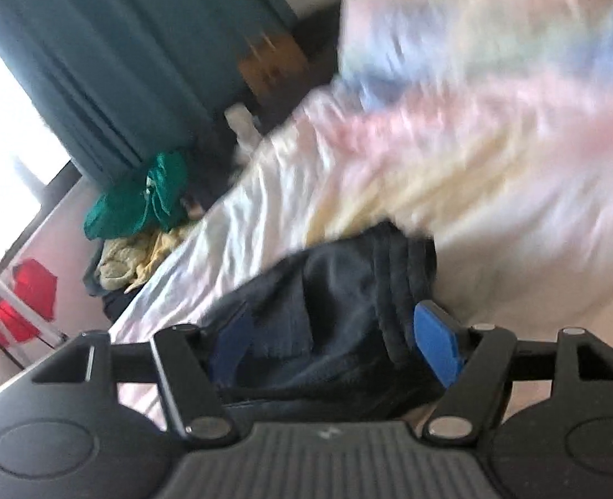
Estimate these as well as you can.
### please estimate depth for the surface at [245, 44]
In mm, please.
1796 millimeters, roughly.

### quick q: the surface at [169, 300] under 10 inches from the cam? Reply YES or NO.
NO

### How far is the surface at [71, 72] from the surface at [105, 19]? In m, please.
Somewhere around 0.277 meters.

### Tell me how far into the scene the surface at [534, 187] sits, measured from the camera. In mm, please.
The camera is 387 millimeters from the surface at [534, 187].

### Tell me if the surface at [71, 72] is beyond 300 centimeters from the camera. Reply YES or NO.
NO

